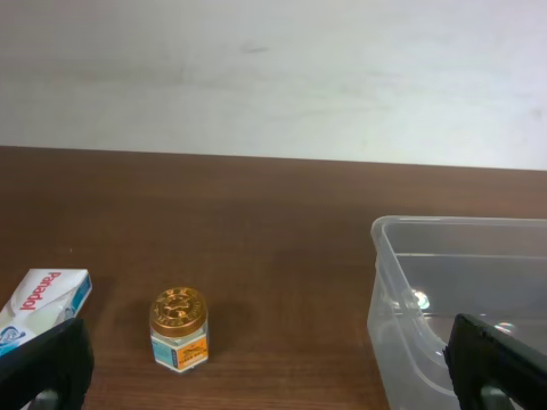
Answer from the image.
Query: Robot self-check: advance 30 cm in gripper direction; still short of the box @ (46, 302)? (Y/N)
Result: N
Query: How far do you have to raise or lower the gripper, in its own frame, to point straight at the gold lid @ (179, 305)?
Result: down: 10.7 cm
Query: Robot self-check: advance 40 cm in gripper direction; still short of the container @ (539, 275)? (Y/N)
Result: N
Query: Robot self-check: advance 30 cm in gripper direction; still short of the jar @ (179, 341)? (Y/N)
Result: N
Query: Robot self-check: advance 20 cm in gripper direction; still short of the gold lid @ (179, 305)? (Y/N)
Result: N
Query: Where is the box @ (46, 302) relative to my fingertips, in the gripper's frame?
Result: left: 17.6 cm, then down: 11.9 cm, then forward: 15.0 cm
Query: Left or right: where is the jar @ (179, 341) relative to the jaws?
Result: left
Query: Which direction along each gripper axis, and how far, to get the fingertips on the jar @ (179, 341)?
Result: left: 6.5 cm, then down: 12.3 cm, then forward: 11.6 cm
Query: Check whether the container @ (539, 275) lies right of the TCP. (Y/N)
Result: Y
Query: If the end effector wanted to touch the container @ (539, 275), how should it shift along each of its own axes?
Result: right: 22.3 cm, then down: 11.6 cm, then forward: 18.1 cm
